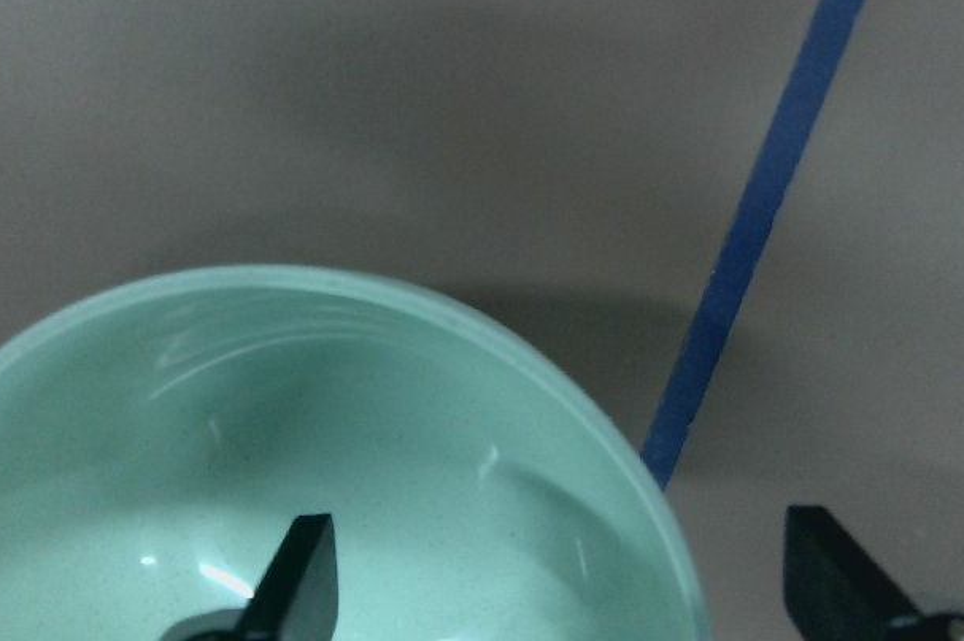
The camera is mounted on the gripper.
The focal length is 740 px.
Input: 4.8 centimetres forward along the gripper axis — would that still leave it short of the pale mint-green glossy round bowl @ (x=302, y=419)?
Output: No.
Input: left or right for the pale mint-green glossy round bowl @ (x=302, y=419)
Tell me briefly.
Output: To reach the pale mint-green glossy round bowl @ (x=302, y=419), the hand has to go left.
